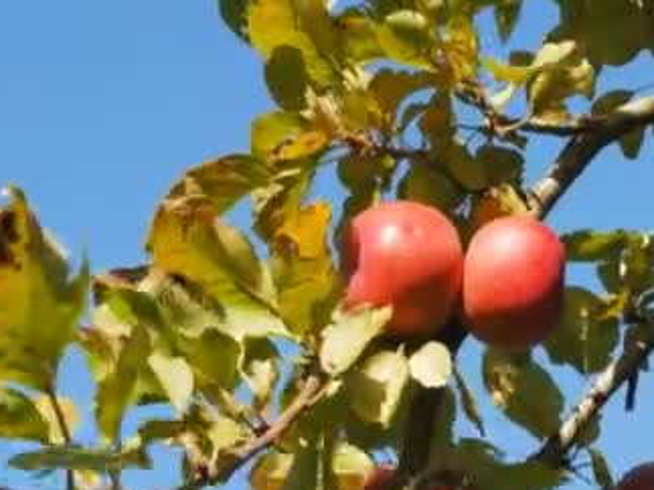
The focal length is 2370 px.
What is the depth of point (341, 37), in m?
1.52
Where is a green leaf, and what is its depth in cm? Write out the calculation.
Location: (213, 258)
Edge pixels: (169, 193), (266, 335)
Size in the image = sqrt((266 - 169)**2 + (335 - 193)**2) = 172 px
Actual size ~ 9.8 cm
Depth = focal length * actual size / size in the image = 2370 * 9.8 / 172 = 135.0 cm
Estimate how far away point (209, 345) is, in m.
1.34
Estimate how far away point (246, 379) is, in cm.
137.4
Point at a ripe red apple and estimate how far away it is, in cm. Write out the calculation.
Location: (403, 266)
Edge pixels: (375, 205), (436, 331)
Size in the image = sqrt((436 - 375)**2 + (331 - 205)**2) = 140 px
Actual size ~ 8.5 cm
Depth = focal length * actual size / size in the image = 2370 * 8.5 / 140 = 143.9 cm
